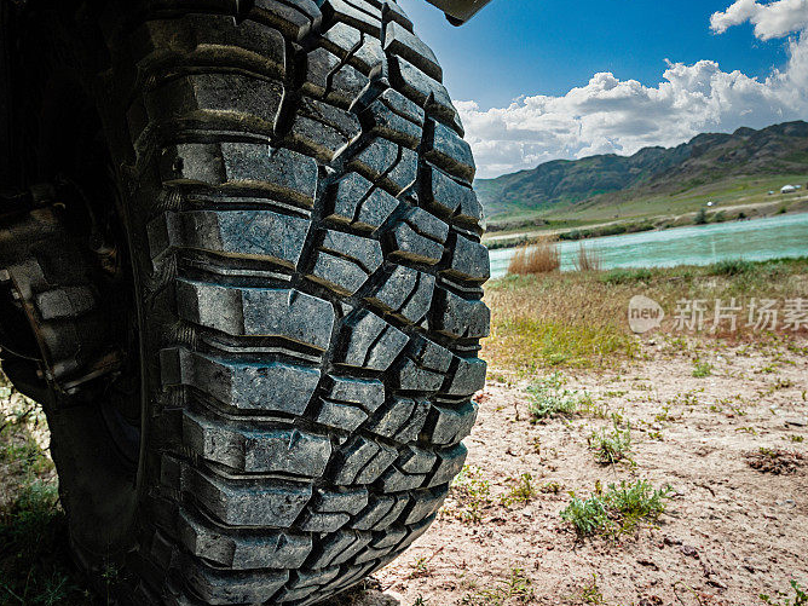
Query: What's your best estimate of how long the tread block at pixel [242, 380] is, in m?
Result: Roughly 0.090m at its longest.
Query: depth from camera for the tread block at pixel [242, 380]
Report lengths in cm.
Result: The tread block at pixel [242, 380] sits about 33.5cm away.
